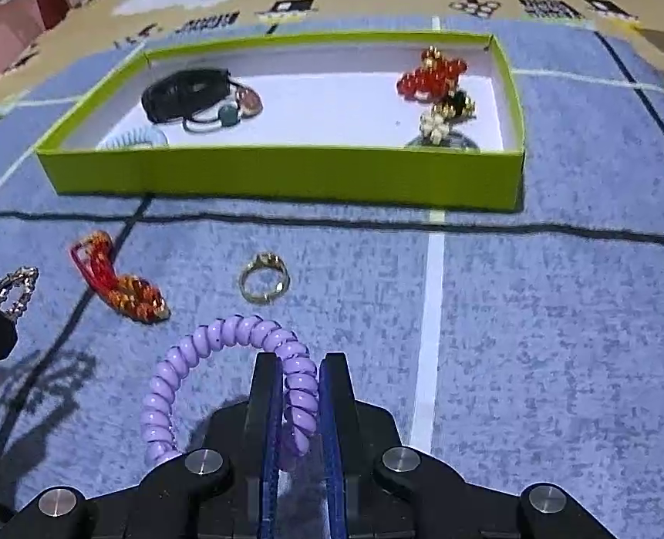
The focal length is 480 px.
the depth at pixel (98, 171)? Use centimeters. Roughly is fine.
25 centimeters.
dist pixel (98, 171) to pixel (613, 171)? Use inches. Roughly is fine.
11 inches.
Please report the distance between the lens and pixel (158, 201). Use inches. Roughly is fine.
10 inches.
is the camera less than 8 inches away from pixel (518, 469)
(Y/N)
Y.
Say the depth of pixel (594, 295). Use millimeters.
173 millimeters.
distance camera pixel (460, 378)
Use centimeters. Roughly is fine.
16 centimeters.
